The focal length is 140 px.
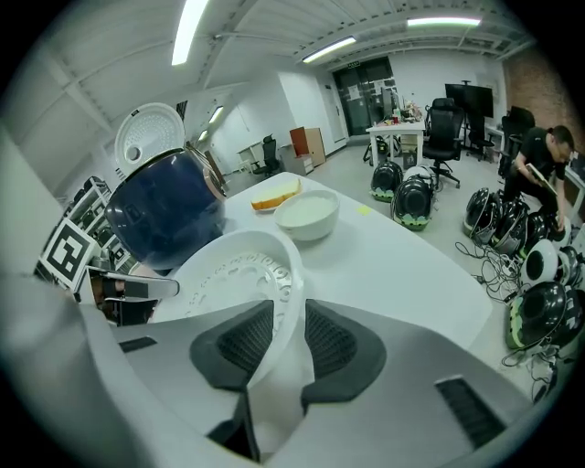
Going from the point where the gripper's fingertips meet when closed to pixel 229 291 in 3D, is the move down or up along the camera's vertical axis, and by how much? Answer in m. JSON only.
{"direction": "down", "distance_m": 0.032}

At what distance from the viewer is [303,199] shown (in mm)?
232

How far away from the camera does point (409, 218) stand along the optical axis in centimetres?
89.0

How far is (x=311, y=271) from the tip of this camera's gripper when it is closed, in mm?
66

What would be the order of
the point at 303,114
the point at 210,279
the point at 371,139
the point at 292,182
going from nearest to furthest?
the point at 210,279 → the point at 292,182 → the point at 371,139 → the point at 303,114

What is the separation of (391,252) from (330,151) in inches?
164.91

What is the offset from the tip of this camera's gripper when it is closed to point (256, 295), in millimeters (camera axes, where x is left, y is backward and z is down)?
(35, -52, 27)

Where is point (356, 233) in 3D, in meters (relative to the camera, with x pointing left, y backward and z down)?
(-0.093, -0.185, 0.003)

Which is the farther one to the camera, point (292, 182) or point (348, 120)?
point (348, 120)

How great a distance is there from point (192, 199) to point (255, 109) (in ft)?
13.510

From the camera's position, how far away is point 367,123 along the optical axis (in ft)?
10.978

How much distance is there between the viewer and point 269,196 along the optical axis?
328mm

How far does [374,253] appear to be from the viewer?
15.1 centimetres

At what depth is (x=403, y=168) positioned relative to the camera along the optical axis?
1765 millimetres

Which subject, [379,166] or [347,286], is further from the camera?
[379,166]

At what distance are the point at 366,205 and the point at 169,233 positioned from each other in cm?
163.9

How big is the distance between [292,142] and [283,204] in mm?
3279

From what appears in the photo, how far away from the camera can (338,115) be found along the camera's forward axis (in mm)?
3424

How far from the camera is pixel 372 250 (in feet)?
0.507

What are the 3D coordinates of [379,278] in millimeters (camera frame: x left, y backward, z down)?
(-95, -127, 50)

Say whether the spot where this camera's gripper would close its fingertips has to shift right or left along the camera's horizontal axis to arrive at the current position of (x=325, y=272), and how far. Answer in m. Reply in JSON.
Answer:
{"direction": "right", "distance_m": 0.049}

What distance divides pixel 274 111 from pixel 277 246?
3743 mm

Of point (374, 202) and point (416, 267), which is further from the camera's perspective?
point (374, 202)

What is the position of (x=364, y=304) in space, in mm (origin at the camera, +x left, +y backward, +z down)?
(-72, -115, 72)

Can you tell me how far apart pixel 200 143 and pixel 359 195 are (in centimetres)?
607.1

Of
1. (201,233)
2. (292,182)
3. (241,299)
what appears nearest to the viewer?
(241,299)

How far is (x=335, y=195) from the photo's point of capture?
0.197 metres
